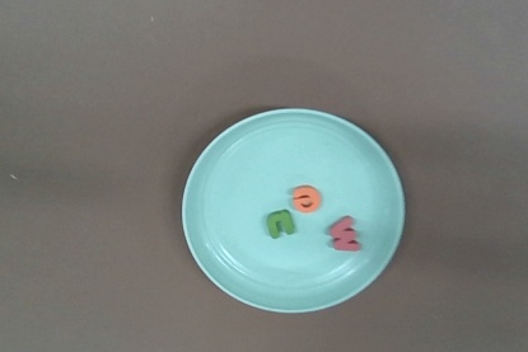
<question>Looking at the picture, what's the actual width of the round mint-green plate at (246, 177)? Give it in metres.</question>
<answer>approx. 0.199 m</answer>
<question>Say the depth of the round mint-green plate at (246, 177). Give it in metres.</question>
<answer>approx. 0.448 m</answer>
